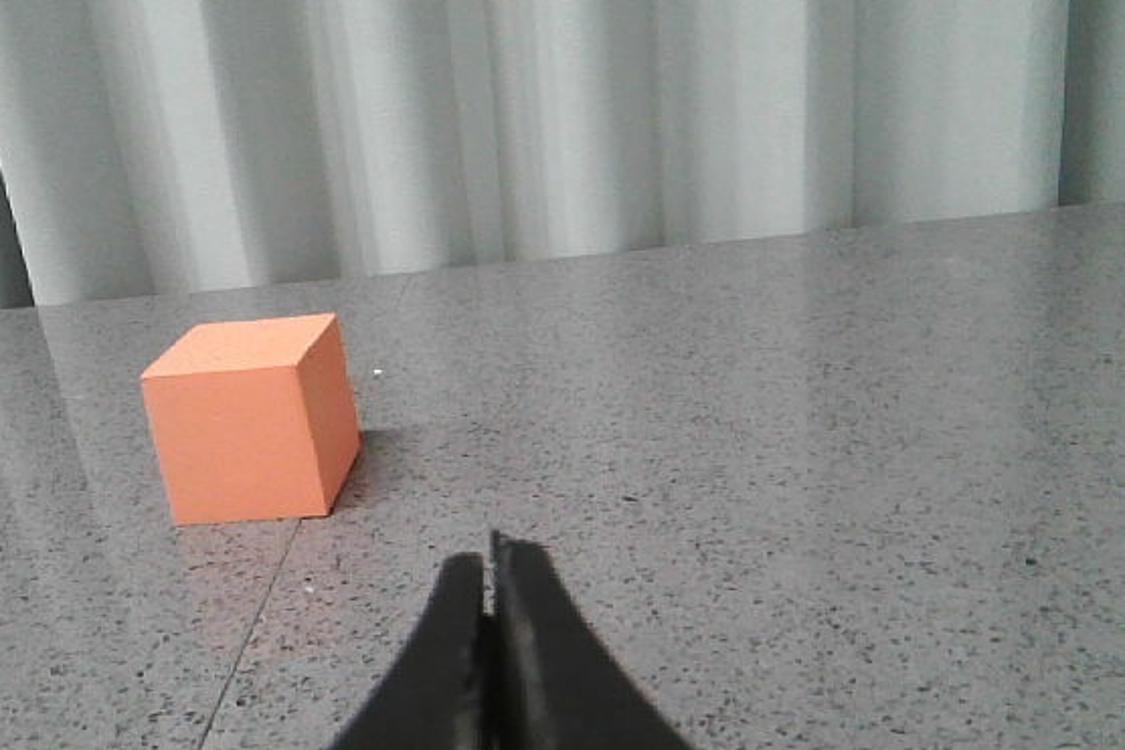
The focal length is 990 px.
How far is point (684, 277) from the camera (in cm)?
61.5
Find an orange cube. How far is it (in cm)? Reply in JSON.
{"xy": [251, 413], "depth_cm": 36.4}
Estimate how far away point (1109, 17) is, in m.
0.642
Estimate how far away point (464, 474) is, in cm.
39.6
